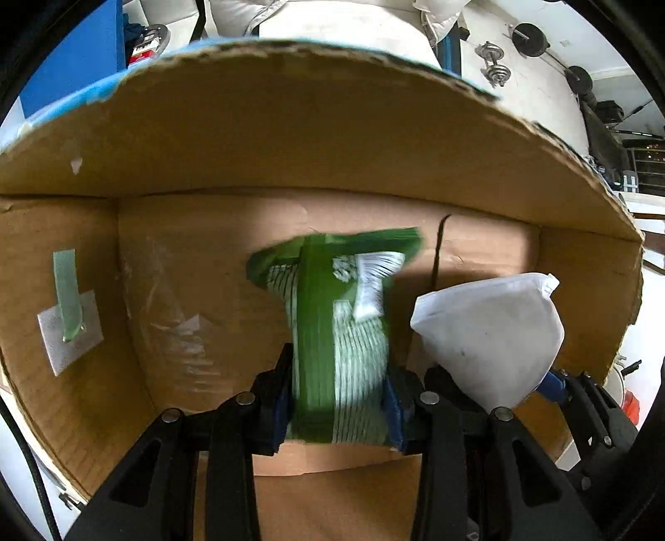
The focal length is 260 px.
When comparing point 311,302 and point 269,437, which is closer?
point 269,437

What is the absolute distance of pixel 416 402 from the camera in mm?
70

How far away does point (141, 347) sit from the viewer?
138mm

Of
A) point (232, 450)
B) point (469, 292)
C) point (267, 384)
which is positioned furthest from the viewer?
point (469, 292)

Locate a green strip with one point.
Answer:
[69, 320]

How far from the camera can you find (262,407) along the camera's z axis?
7.1cm

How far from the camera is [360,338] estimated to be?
9.3 cm

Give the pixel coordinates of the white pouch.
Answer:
[491, 333]

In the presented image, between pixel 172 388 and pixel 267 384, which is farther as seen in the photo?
pixel 172 388

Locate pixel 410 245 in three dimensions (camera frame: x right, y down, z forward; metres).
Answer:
(0.034, -0.016, 0.108)

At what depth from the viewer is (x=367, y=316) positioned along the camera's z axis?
0.318ft

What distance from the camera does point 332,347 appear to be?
0.297 feet

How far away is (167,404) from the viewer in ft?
0.499

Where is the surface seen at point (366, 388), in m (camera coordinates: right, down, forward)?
(0.012, 0.040, 0.088)

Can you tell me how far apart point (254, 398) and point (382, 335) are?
0.052 metres

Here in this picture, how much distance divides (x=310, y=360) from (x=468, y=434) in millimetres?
59

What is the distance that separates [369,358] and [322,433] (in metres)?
0.034

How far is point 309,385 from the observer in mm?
86

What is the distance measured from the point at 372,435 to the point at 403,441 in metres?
0.030

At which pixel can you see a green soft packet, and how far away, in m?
(339,333), 0.093 m

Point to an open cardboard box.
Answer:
(290,137)
